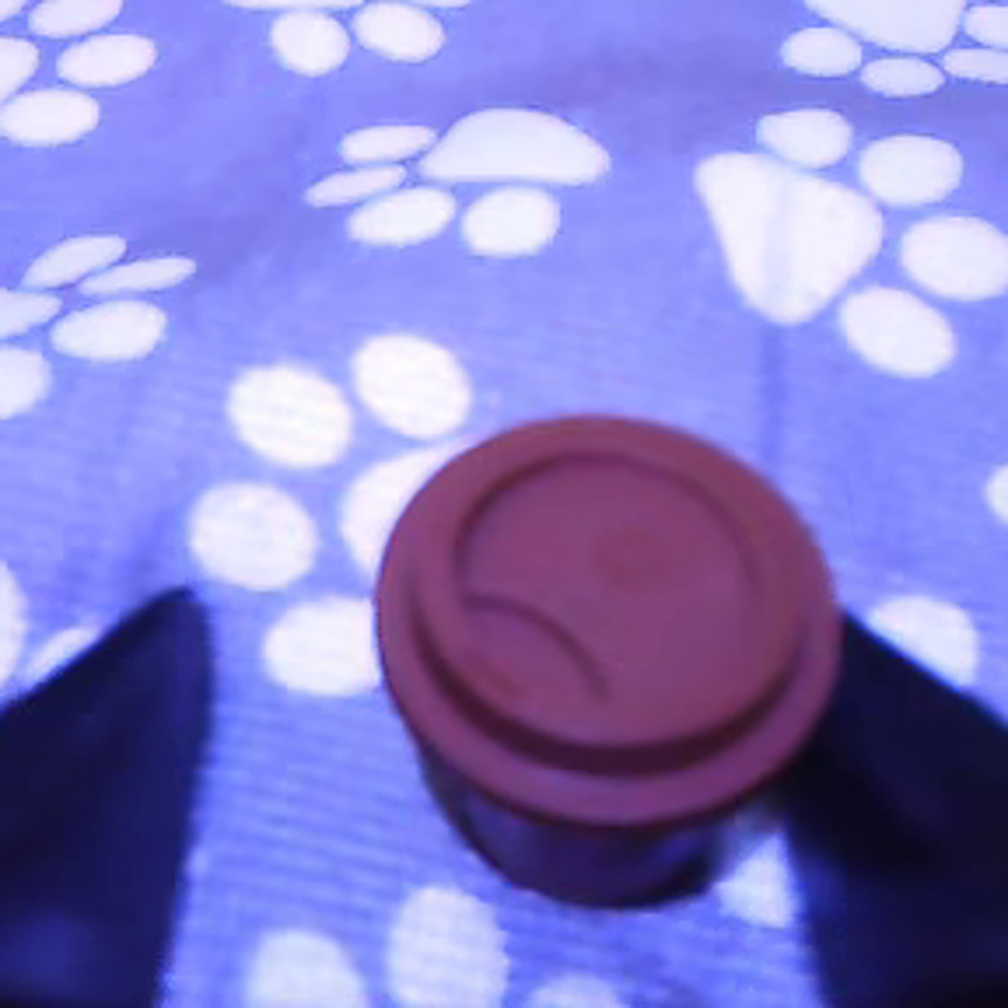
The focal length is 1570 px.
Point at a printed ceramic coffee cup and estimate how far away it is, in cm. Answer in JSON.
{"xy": [603, 607], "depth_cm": 10.8}
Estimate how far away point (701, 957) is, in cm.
11.8
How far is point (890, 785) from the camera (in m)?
0.09
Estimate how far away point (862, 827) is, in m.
0.10
